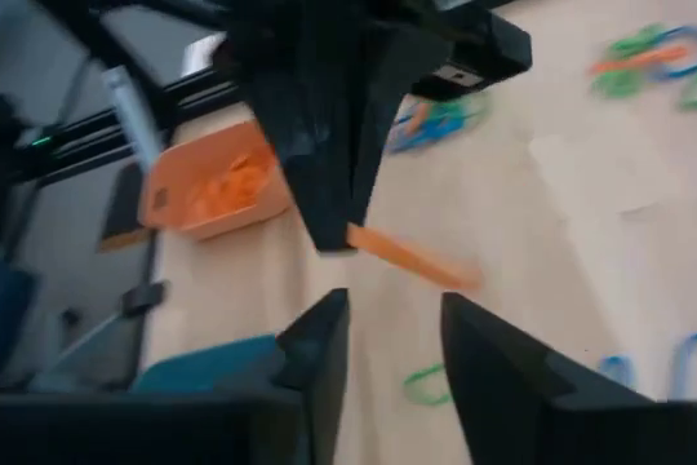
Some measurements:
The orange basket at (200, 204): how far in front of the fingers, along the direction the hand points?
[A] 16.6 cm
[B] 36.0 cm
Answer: [B]
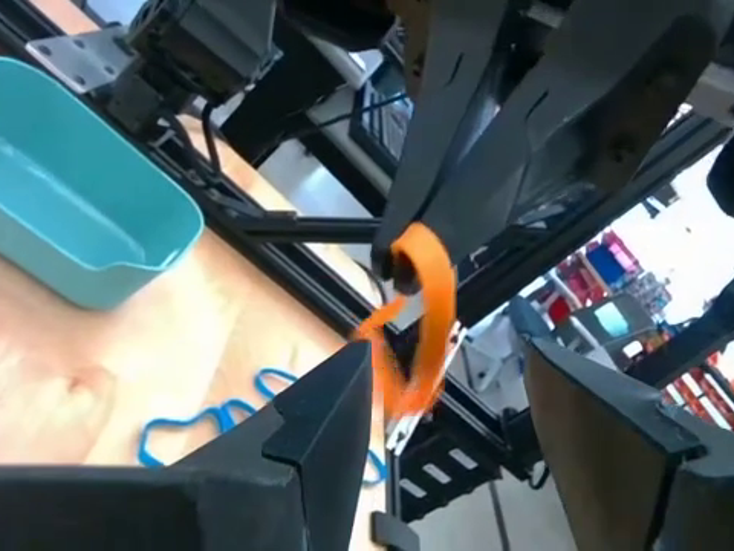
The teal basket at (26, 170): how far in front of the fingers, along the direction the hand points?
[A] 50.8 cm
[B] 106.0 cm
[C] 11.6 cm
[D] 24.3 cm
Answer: [D]
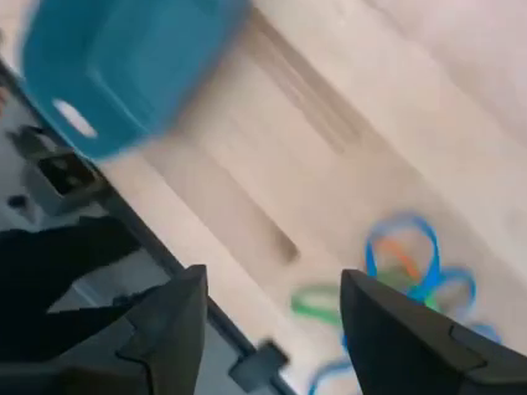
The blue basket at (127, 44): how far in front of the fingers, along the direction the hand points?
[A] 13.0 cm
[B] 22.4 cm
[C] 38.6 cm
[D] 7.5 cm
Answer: [B]
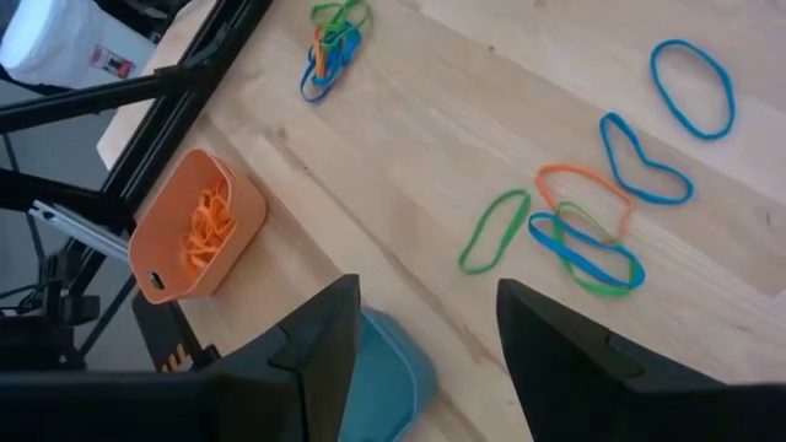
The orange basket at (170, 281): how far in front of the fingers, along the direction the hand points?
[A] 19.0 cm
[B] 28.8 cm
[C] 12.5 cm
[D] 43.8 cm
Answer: [B]
